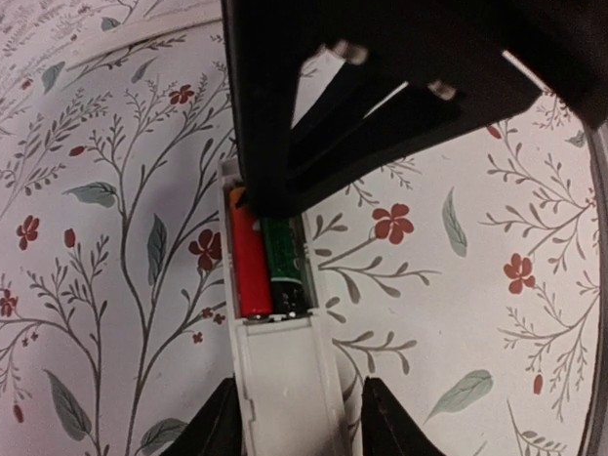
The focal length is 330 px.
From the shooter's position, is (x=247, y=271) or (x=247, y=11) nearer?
(x=247, y=11)

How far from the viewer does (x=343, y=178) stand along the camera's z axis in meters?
0.087

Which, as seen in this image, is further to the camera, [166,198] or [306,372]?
[166,198]

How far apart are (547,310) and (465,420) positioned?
62 millimetres

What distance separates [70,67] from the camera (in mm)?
169

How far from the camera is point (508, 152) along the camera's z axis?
15.1cm

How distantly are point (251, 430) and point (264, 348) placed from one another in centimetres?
2.4

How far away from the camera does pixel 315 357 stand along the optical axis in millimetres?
89

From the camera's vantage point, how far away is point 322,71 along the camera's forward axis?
0.166 m

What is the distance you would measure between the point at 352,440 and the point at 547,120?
209 millimetres

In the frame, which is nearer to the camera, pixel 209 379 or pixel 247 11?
pixel 247 11

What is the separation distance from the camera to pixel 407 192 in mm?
138

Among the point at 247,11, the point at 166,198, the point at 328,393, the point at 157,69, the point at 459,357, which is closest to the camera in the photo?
the point at 247,11

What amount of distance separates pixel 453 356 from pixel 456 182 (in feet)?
0.253

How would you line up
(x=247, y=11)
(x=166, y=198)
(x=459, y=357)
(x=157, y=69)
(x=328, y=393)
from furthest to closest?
(x=157, y=69) → (x=166, y=198) → (x=459, y=357) → (x=328, y=393) → (x=247, y=11)

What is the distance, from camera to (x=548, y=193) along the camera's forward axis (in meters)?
0.143

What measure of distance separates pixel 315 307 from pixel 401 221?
58 millimetres

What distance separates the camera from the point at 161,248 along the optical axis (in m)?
0.123

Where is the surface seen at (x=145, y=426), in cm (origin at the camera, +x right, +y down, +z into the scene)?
(-5.6, 7.1, 9.6)

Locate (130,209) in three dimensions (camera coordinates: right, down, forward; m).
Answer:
(-0.074, -0.008, 0.129)

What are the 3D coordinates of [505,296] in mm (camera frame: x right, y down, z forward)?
(84, 29, 120)

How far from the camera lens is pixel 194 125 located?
0.486ft

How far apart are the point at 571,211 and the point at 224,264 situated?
174 millimetres
